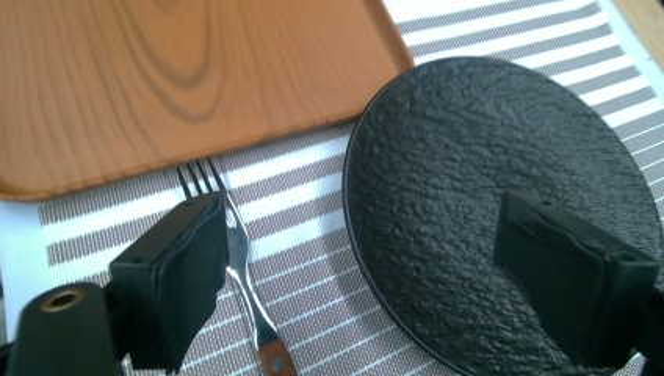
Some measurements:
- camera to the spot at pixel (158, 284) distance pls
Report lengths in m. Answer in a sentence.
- Measured from the camera, the spot at pixel (158, 284) is 0.063 metres away.
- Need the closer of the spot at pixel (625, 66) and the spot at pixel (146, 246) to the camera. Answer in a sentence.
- Between the spot at pixel (146, 246) and the spot at pixel (625, 66), the nearer to the camera turns out to be the spot at pixel (146, 246).
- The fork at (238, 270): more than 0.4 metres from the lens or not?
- no
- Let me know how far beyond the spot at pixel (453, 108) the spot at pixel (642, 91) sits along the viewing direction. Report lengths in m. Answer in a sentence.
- From the camera, the spot at pixel (642, 91) is more distant than the spot at pixel (453, 108) by 0.055 metres.
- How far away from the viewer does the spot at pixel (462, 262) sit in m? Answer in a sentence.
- Relative to the camera, the spot at pixel (462, 262) sits at a depth of 0.203 metres.
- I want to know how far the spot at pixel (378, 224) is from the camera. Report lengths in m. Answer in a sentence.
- The distance between the camera and the spot at pixel (378, 224) comes out to 0.194 metres.
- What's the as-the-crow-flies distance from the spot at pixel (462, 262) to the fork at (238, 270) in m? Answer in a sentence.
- The fork at (238, 270) lies at a distance from the spot at pixel (462, 262) of about 0.131 metres.
